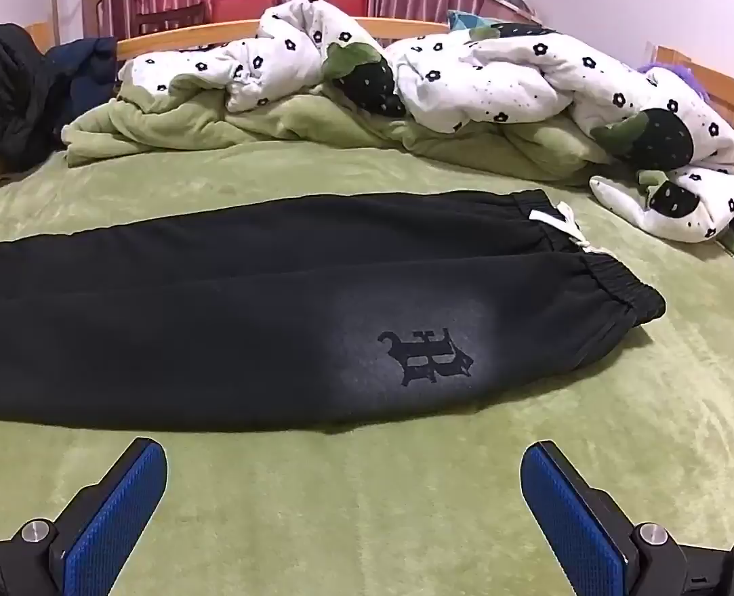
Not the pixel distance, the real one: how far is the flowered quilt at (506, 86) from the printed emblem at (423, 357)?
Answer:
0.539 meters.
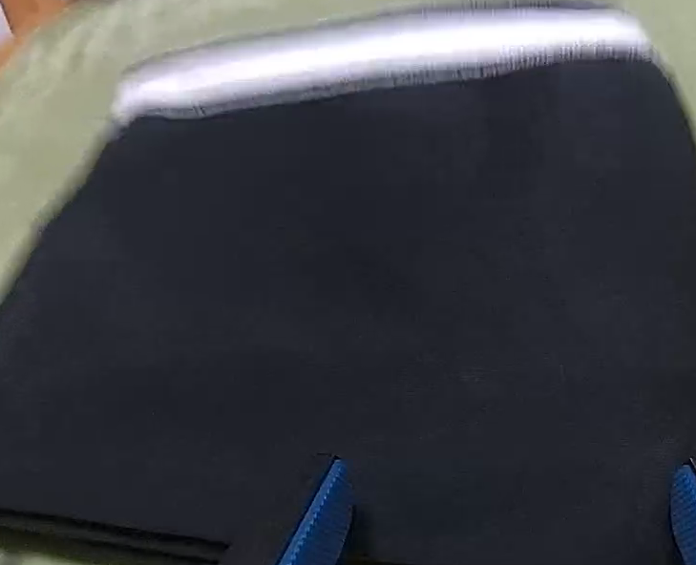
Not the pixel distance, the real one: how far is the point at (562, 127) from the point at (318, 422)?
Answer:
0.126 meters.
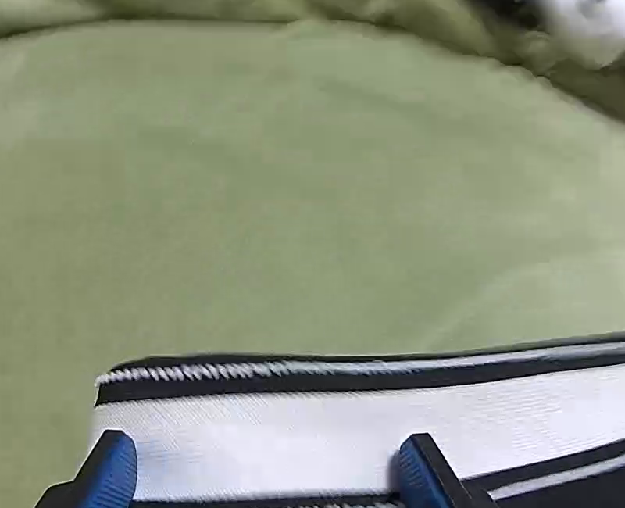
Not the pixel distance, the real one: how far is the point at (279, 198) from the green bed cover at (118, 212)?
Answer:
0.086 meters.
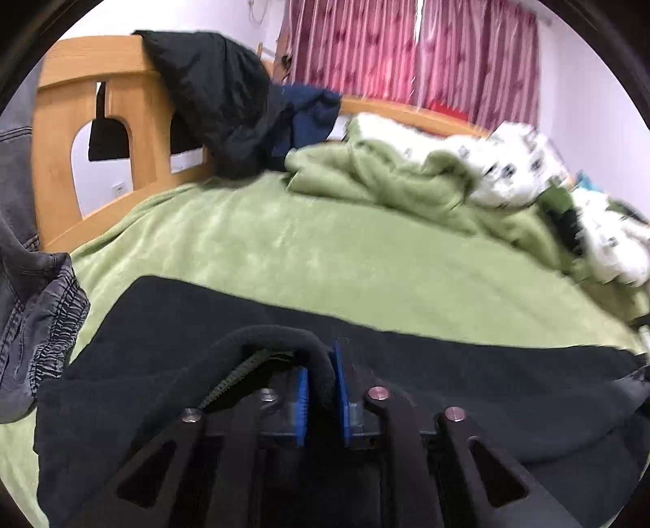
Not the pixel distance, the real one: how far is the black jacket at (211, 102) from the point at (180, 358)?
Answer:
0.496 meters.
